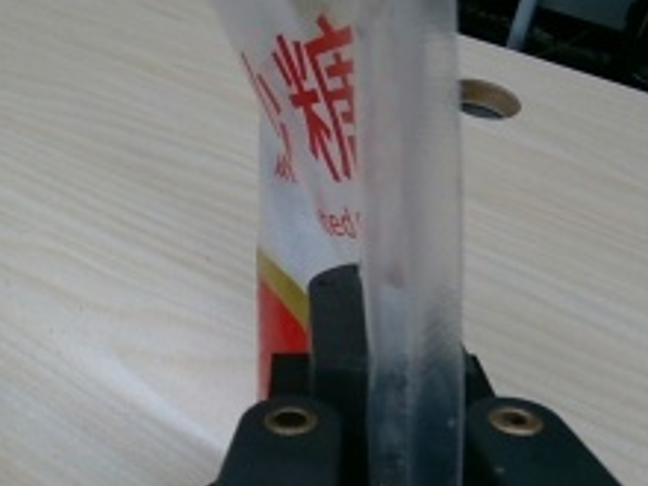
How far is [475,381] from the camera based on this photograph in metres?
0.083

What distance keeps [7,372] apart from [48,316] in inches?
1.08

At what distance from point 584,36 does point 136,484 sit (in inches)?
69.15

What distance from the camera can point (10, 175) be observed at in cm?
29.9

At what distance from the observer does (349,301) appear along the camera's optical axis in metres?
0.095

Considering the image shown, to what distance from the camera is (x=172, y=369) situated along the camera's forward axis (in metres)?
0.227

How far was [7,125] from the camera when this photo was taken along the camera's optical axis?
32.8 cm

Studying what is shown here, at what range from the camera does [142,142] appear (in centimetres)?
32.9

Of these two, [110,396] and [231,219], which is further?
[231,219]

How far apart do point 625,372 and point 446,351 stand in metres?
0.213

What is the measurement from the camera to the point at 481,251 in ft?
0.969

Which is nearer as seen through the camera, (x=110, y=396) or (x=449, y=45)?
(x=449, y=45)

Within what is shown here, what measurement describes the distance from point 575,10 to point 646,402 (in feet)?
4.859

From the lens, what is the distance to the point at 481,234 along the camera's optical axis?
304mm

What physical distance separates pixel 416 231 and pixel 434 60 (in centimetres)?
1.7

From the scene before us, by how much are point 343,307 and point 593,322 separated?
0.209 m

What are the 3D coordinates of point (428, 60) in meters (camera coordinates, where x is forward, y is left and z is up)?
(0.063, -0.010, 0.018)

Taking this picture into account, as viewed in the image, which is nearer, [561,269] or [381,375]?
[381,375]

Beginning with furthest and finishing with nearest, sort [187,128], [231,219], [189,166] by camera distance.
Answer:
[187,128] → [189,166] → [231,219]

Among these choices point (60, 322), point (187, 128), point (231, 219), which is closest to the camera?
point (60, 322)

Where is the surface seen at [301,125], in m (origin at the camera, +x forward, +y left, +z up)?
(0.114, 0.004, 0.021)

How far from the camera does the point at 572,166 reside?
35.8 centimetres

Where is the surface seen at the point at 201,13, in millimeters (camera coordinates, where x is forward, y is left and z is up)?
(451, 85, 159)
